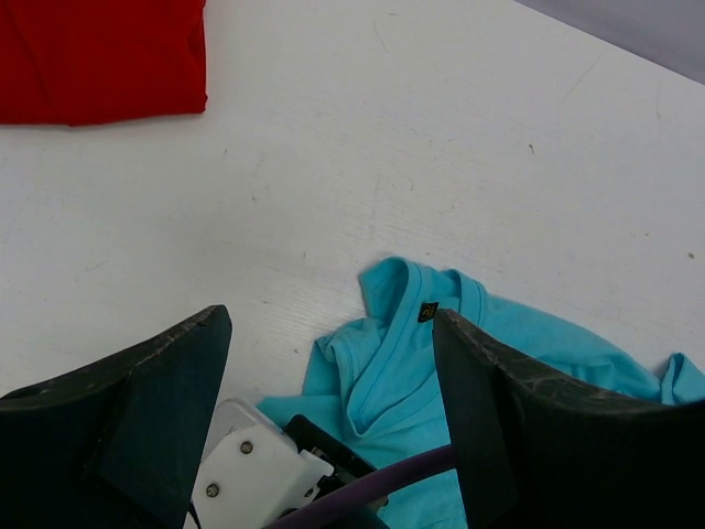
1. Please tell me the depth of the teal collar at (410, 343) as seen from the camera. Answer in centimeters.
34.8cm from the camera.
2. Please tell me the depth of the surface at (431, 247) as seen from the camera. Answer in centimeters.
39.7cm from the camera.
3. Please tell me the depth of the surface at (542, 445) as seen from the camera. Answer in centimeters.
6.7cm from the camera.
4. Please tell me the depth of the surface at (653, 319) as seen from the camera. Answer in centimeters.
42.6cm from the camera.
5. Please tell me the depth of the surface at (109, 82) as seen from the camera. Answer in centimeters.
33.2cm from the camera.
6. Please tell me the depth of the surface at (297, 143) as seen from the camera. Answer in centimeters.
39.2cm from the camera.
